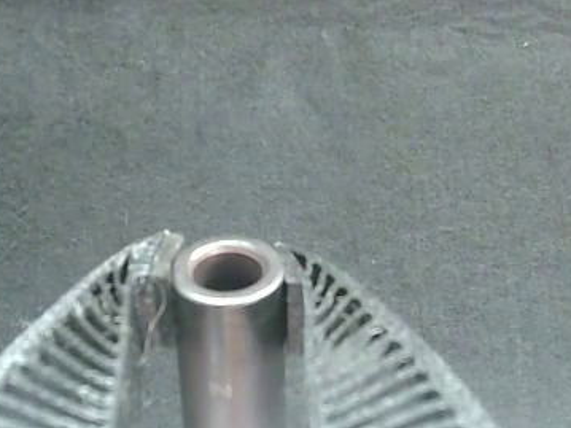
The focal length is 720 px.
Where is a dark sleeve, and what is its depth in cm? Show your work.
Position in the image: (225, 365)
Opposite edges: (177, 352), (285, 352)
Apparent span = 285 − 177 = 108 px
Real span ≈ 1.8 cm
Depth = focal length × real span / apparent span = 720 × 1.8 / 108 = 12.0 cm
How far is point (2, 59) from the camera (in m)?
0.23
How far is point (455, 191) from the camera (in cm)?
25.0
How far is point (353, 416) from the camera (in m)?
0.09
